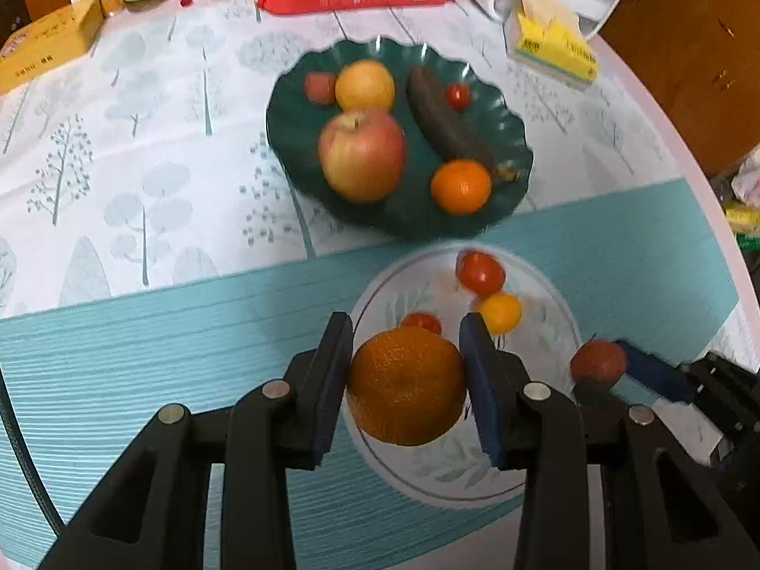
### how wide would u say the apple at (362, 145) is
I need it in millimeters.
Roughly 60mm.

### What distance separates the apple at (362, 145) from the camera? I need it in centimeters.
Roughly 23cm.

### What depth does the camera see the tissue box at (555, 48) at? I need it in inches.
Roughly 16in.

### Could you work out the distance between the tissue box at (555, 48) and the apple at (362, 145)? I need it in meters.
Roughly 0.36m.

